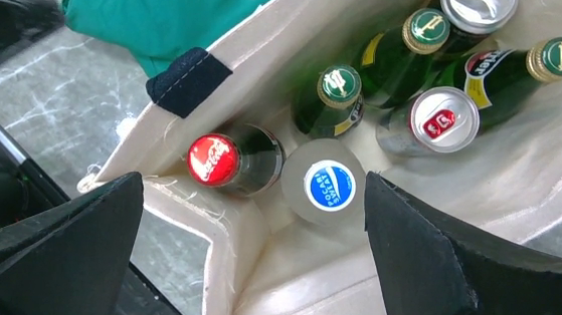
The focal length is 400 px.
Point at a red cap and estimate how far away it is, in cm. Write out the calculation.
Position in the image: (213, 155)
Edges: (186, 160), (238, 160)
Span in the image = 238 - 186 = 52 px
Actual span ≈ 2.7 cm
Depth = focal length × actual span / span in the image = 400 × 2.7 / 52 = 20.8 cm
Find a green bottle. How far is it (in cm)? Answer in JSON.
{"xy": [500, 79], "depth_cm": 30.0}
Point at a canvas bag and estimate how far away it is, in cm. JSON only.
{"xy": [292, 288], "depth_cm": 23.4}
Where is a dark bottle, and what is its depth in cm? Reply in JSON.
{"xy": [238, 160], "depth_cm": 20.7}
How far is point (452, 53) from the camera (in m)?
0.351
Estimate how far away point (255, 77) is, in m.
0.248
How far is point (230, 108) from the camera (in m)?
0.264
